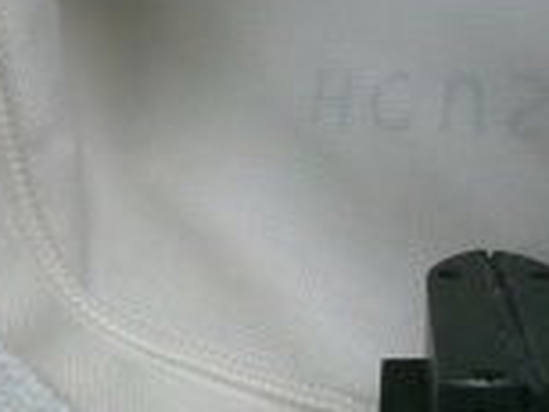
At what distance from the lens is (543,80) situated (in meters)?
0.127

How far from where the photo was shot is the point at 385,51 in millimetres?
142

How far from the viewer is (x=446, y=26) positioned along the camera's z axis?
0.443 feet

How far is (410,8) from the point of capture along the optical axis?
13.8 cm

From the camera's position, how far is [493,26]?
0.429 feet
